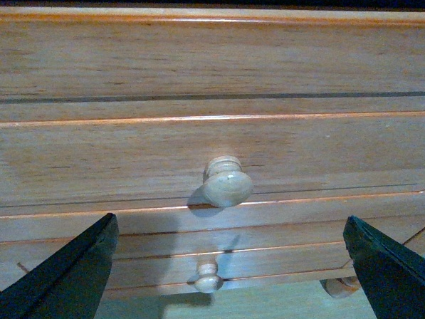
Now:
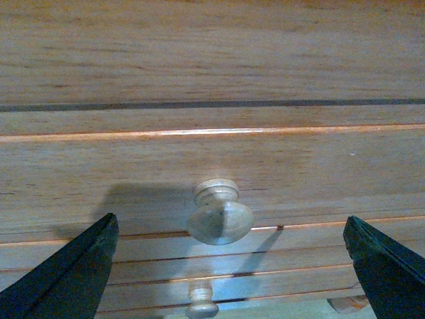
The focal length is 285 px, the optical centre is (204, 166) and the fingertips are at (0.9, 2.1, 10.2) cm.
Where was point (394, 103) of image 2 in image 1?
[355, 96]
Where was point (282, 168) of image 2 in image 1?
[274, 147]
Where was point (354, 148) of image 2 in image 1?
[329, 131]
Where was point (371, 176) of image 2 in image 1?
[345, 155]
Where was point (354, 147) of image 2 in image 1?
[329, 130]
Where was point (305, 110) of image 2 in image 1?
[290, 101]
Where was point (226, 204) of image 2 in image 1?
[232, 172]
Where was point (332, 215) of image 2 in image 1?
[317, 191]
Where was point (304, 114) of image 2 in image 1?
[289, 104]
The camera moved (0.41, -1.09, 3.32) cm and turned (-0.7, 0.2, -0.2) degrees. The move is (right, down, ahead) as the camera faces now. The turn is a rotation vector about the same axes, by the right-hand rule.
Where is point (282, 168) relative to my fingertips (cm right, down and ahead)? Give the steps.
In image 1: (274, 147)
Lens distortion: small
Corrected for the turn = (274, 147) rotated by (0.7, -0.2, 0.2) degrees = (273, 144)
Disparity in y = 144 − 168 = -24 px
Pixels from centre = 144 − 166 = -22 px
Depth = (focal length × move down − pixels from centre × move ahead) ÷ disparity = (285 × (-1.09) − (-22) × 3.32) ÷ (-24) = (-310.65 − (-73.04)) ÷ (-24) = -237.61 ÷ (-24) = 9.9 cm
Right of the camera = (x − centre x) × depth ÷ focal length = (282 − 204) × 9.9 ÷ 285 = 2.7 cm
Down from the camera = (y − centre y) × depth ÷ focal length = (168 − 166) × 9.9 ÷ 285 = 0.1 cm
Offset = (right, down, depth) − fingertips = (2.7, 0.1, 9.9) − (0.9, 2.1, 10.2) = (1.8, -2.0, -0.3) cm
Between the fingers? no
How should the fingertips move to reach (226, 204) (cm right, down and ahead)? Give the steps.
In image 1: (232, 172)
Lens distortion: small
Corrected for the turn = (232, 172) rotated by (0.7, -0.2, 0.2) degrees = (231, 169)
Disparity in y = 169 − 204 = -35 px
Pixels from centre = 169 − 166 = 3 px
Depth = (focal length × move down − pixels from centre × move ahead) ÷ disparity = (285 × (-1.09) − 3 × 3.32) ÷ (-35) = (-310.65 − 9.96) ÷ (-35) = -320.61 ÷ (-35) = 9.2 cm
Right of the camera = (x − centre x) × depth ÷ focal length = (226 − 204) × 9.2 ÷ 285 = 0.7 cm
Down from the camera = (y − centre y) × depth ÷ focal length = (204 − 166) × 9.2 ÷ 285 = 1.2 cm
Offset = (right, down, depth) − fingertips = (0.7, 1.2, 9.2) − (0.9, 2.1, 10.2) = (-0.2, -0.9, -1.0) cm
Between the fingers? maybe
